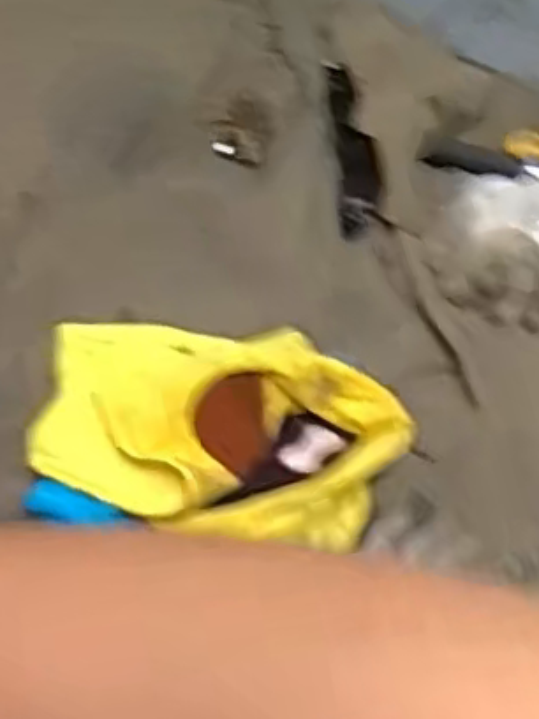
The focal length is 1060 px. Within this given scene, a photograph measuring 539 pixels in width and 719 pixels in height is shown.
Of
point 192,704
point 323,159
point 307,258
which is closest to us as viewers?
point 192,704

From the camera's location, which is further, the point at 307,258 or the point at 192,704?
the point at 307,258

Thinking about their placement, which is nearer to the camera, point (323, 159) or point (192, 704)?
point (192, 704)

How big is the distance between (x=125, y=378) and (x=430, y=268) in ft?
0.897

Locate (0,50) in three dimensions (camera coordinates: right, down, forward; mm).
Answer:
(-242, -278, 929)

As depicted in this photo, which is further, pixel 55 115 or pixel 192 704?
pixel 55 115

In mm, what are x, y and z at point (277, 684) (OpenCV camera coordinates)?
(2, 66, 226)

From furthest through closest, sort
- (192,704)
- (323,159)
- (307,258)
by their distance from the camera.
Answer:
(323,159)
(307,258)
(192,704)

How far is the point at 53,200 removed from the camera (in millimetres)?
859

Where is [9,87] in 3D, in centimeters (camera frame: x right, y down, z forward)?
(-22.9, -24.1, 91.5)

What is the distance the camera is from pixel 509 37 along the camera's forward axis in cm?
106.1

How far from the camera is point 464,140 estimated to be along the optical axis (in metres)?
0.901

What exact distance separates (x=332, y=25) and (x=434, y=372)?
0.358 m

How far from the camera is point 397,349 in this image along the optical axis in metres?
0.829

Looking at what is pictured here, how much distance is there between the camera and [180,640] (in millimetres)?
233

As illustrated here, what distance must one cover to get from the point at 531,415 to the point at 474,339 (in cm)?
7.9

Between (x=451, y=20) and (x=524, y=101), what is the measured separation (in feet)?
0.609

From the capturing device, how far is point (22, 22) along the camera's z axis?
0.958m

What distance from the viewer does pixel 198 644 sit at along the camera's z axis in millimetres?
232

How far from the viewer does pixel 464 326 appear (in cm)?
82.9

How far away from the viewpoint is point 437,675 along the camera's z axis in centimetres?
21.7

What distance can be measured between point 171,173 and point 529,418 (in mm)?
353
